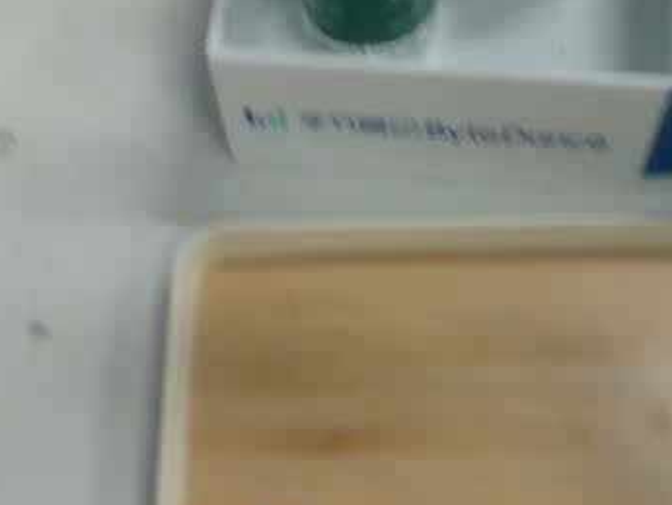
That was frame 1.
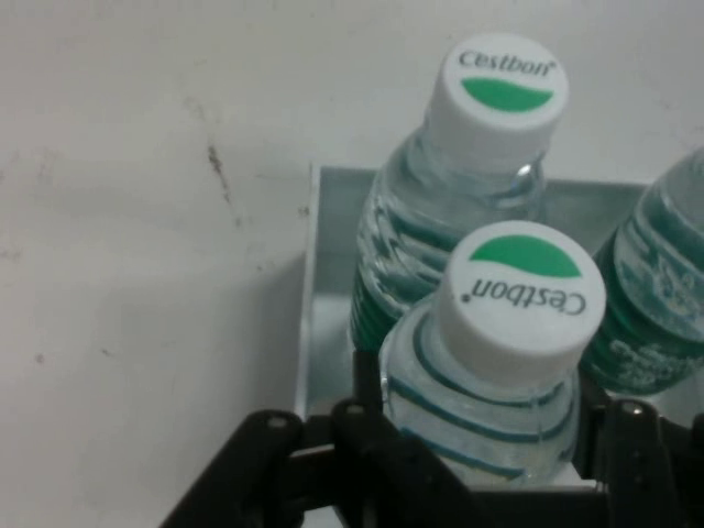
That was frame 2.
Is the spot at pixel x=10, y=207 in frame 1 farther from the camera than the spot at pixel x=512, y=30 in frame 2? yes
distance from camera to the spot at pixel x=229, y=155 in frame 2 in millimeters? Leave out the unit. 393
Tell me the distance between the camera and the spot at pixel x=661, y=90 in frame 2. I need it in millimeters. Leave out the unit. 431
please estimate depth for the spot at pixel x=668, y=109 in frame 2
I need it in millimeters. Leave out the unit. 424
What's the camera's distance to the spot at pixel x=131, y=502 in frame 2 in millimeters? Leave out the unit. 304
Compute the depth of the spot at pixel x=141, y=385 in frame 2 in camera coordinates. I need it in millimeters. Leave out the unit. 328
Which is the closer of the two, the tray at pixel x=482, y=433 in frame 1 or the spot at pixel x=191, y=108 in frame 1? tray at pixel x=482, y=433 in frame 1
